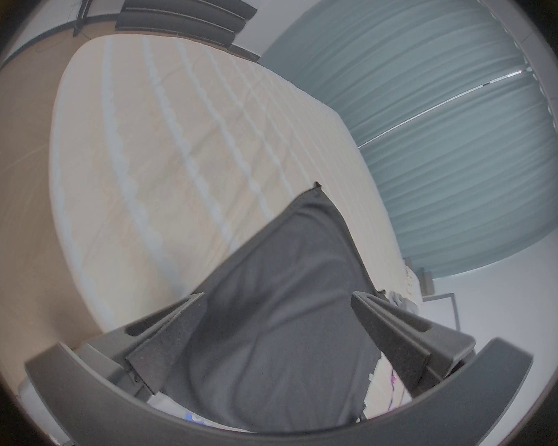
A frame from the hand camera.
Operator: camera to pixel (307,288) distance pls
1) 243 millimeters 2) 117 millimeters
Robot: 1
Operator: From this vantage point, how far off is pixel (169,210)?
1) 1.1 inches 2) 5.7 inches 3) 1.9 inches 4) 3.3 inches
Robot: 2
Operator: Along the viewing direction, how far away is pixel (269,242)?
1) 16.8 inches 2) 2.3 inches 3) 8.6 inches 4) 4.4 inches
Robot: 3
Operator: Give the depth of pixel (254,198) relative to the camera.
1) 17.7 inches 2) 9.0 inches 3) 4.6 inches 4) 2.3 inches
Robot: 2
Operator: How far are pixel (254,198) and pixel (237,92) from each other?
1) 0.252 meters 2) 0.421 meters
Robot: 1
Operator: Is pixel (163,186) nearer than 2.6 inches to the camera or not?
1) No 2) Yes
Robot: 1
